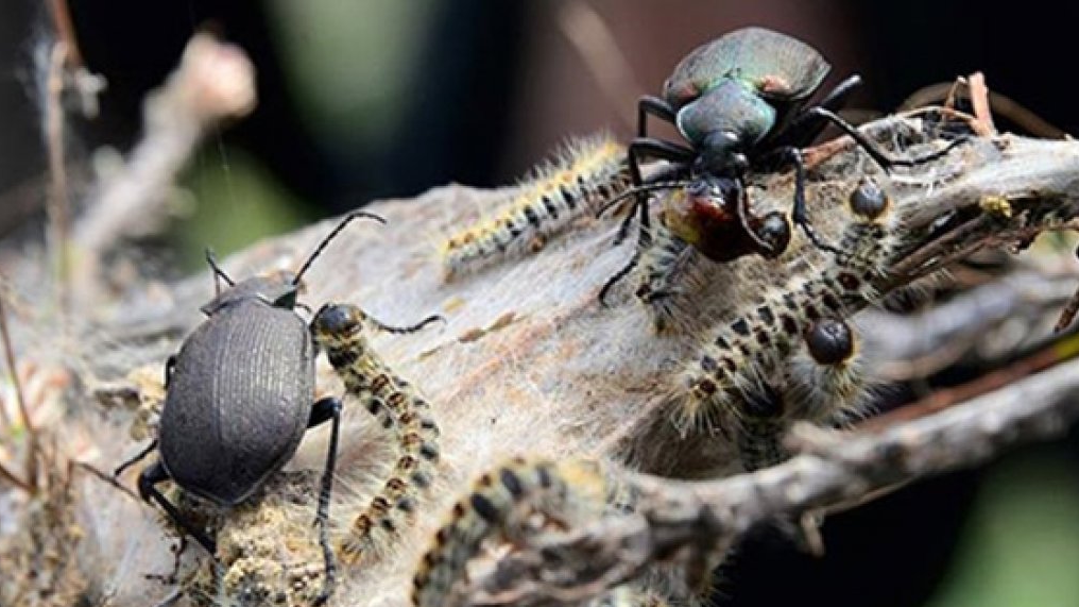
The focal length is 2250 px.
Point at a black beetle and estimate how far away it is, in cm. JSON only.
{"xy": [242, 398], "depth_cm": 20.1}
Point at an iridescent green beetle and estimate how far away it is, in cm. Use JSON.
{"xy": [740, 139], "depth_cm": 19.8}
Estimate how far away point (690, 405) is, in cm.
19.3
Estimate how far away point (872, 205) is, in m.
0.190
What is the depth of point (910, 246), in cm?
19.2
